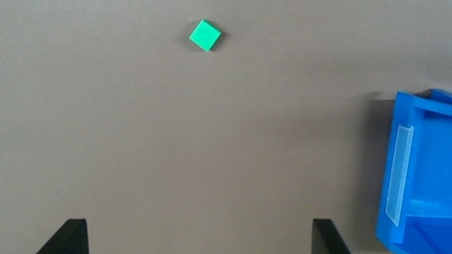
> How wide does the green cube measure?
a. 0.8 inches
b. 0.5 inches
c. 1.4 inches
c
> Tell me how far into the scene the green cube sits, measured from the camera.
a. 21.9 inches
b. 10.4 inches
a
